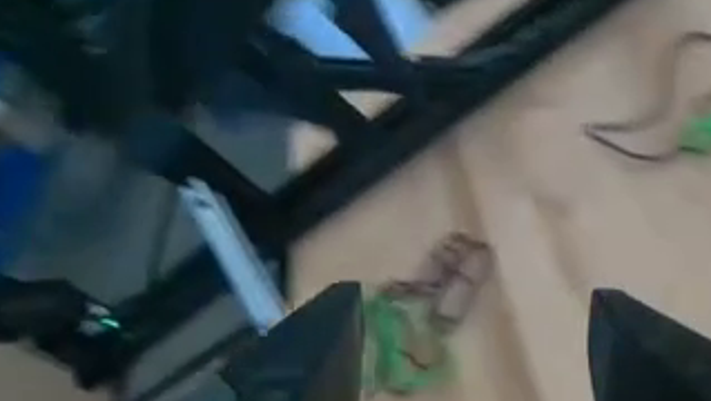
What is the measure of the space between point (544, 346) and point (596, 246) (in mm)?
67

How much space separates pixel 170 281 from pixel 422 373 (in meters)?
0.359

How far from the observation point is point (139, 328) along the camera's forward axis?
741mm

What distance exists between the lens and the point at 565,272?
0.419 metres

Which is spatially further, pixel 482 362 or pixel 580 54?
pixel 580 54

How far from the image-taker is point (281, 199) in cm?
66.6

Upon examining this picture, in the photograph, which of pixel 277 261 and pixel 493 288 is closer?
pixel 493 288

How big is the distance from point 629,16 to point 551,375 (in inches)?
11.30

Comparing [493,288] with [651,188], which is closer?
[651,188]

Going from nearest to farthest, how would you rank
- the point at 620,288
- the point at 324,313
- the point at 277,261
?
1. the point at 324,313
2. the point at 620,288
3. the point at 277,261

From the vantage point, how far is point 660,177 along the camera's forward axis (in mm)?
410

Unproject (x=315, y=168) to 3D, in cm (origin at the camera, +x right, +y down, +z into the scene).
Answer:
(-3.6, -3.0, 67.1)

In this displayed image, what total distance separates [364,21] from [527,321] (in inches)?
8.14

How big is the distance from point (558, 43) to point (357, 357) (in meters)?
0.500

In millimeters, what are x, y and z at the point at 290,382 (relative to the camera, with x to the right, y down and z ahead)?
(-6, 18, 73)

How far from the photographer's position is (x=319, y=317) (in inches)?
3.59

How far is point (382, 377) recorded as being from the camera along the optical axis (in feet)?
1.556

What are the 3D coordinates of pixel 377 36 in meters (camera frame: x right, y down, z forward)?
(0.010, -0.072, 0.318)

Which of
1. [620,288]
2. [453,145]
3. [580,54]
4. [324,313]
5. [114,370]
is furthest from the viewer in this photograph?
[114,370]

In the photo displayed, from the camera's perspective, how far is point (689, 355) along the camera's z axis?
7.9cm

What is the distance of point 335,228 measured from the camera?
628 millimetres

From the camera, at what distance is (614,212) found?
0.419 m

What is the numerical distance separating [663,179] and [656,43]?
0.407ft
